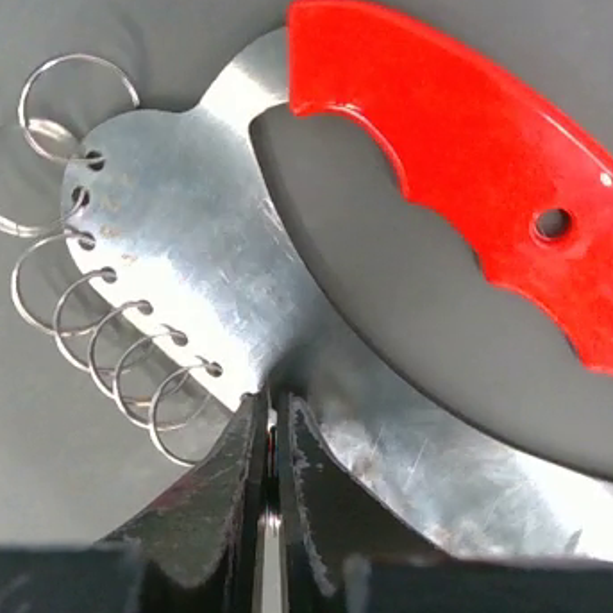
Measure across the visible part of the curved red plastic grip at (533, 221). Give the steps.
True size ≈ 2.9 cm
Endpoints: (484, 273), (602, 150)
Size in pixels = √((602 - 484)² + (273 - 150)²) = 170 px
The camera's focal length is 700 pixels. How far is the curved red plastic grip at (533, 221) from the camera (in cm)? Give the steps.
Distance from the camera = focal length × true size / size in pixels = 700 × 2.9 / 170 = 11.9 cm
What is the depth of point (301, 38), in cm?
12.3
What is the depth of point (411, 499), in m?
0.150
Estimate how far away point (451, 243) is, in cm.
13.3
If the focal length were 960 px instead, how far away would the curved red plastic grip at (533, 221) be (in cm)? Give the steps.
Distance from the camera = focal length × true size / size in pixels = 960 × 2.9 / 170 = 16.4 cm
